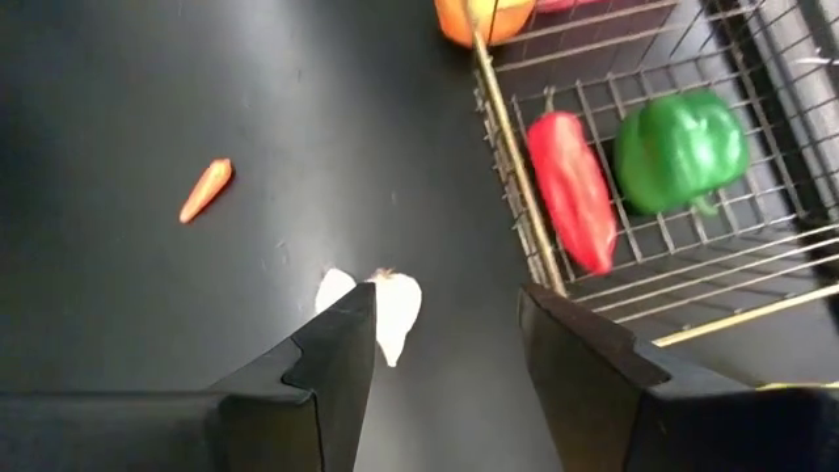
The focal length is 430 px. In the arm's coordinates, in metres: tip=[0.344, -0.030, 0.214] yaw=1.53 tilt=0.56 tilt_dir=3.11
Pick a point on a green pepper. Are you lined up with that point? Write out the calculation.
Green pepper: at (679, 148)
Where the gripper would land: (434, 315)
Offset right in the picture ≈ 0.158 m
Offset up in the picture ≈ 0.105 m
Picture right, in the arm's axes = (cos(yaw), sin(yaw)) = (cos(1.53), sin(1.53)) = (0.041, 0.999)
Picture up, in the arm's axes = (-sin(yaw), cos(yaw)) = (-0.999, 0.041)
Move = offset right × picture right + offset up × picture up = 0.158 × (0.041, 0.999) + 0.105 × (-0.999, 0.041) = (-0.098, 0.162) m
Goal = tip + move = (0.344, -0.030) + (-0.098, 0.162) = (0.246, 0.132) m
Distance to move = √((-0.098)² + 0.162²) = 0.189 m
Lined up (within 0.02 m)? 0.189 ≥ 0.02, so no
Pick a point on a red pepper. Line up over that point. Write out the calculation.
Red pepper: at (572, 188)
Where the gripper would land: (434, 315)
Offset right in the picture ≈ 0.099 m
Offset up in the picture ≈ 0.089 m
Picture right, in the arm's axes = (cos(yaw), sin(yaw)) = (cos(1.53), sin(1.53)) = (0.041, 0.999)
Picture up, in the arm's axes = (-sin(yaw), cos(yaw)) = (-0.999, 0.041)
Move = offset right × picture right + offset up × picture up = 0.099 × (0.041, 0.999) + 0.089 × (-0.999, 0.041) = (-0.085, 0.103) m
Goal = tip + move = (0.344, -0.030) + (-0.085, 0.103) = (0.259, 0.073) m
Distance to move = √((-0.085)² + 0.103²) = 0.134 m
Lined up to begin with (within 0.02 m)? 0.134 ≥ 0.02, so no
